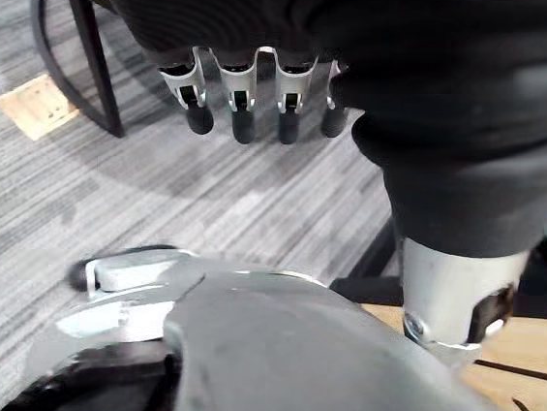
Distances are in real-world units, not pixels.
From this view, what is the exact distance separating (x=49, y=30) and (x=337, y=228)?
0.78 metres

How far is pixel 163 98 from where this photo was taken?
677 millimetres

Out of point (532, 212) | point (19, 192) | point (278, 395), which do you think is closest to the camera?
point (532, 212)

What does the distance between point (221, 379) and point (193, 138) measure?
615 millimetres

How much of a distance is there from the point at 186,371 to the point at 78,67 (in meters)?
0.73

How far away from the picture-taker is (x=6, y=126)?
1.850 feet

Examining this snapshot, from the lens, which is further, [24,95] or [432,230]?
[24,95]

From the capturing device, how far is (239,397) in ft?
0.38

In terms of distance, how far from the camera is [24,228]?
20.61 inches

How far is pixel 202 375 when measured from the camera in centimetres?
13.0

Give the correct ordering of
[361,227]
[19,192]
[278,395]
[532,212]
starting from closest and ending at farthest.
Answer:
1. [532,212]
2. [278,395]
3. [19,192]
4. [361,227]

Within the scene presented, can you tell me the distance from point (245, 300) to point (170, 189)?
483 mm

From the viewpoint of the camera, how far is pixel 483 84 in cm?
4.8

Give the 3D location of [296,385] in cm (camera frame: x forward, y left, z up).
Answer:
(11.6, -0.9, -7.2)

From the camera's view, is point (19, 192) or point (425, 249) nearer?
point (425, 249)

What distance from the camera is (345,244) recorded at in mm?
708

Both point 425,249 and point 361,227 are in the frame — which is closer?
point 425,249

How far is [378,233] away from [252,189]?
341 mm

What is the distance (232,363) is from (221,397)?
1.7 centimetres

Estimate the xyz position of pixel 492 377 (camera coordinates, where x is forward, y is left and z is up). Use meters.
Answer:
(0.424, -0.319, -0.251)

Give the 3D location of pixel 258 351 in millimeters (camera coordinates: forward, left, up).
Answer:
(136, 7, -68)

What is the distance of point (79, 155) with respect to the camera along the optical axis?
1.929 ft

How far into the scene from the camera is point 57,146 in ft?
1.91
